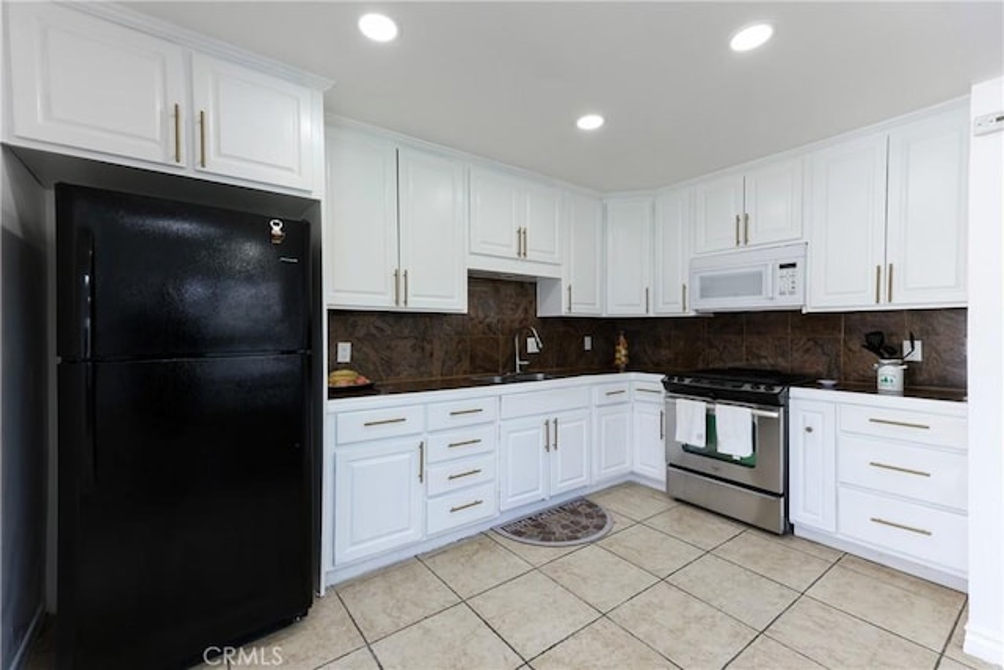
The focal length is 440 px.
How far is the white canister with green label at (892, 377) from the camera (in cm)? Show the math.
Endpoints: (890, 359), (890, 394)
Actual span ≈ 19.7 cm
Span in pixels = 394 − 359 = 35 px
Distance from the camera = focal length × actual span / span in pixels = 440 × 19.7 / 35 = 247.7 cm
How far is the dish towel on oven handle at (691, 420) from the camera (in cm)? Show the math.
Endpoints: (691, 399), (690, 446)
Actual span ≈ 31.5 cm
Span in pixels = √((691 − 690)² + (446 − 399)²) = 47 px
Distance from the camera = focal length × actual span / span in pixels = 440 × 31.5 / 47 = 294.9 cm
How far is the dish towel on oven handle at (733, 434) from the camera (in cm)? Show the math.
Endpoints: (733, 405), (733, 458)
Actual span ≈ 33.1 cm
Span in pixels = 458 − 405 = 53 px
Distance from the camera = focal length × actual span / span in pixels = 440 × 33.1 / 53 = 274.8 cm
